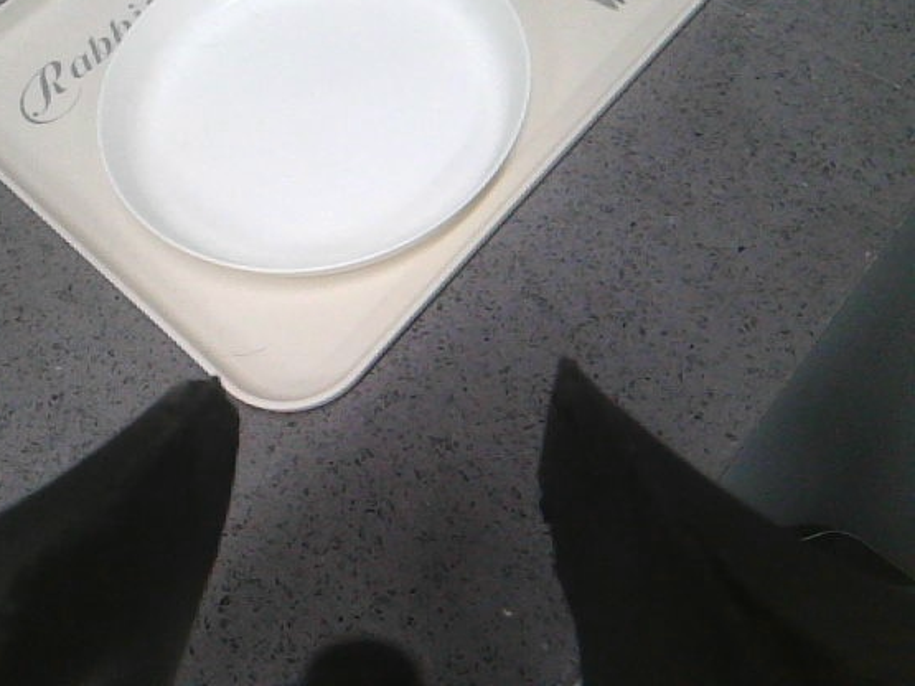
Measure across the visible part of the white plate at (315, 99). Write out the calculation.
Physical size ≈ 18.4 cm
Edge pixels: (101, 99), (526, 99)
Size in the image = 526 - 101 = 425 px
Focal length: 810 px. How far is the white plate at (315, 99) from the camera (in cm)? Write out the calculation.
Distance from the camera = focal length * physical size / size in the image = 810 * 18.4 / 425 = 35.1 cm
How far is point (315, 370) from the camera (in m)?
0.301
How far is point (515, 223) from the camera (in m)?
0.324
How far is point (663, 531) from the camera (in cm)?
8.4
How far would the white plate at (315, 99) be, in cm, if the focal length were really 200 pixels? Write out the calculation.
Distance from the camera = focal length * physical size / size in the image = 200 * 18.4 / 425 = 8.7 cm
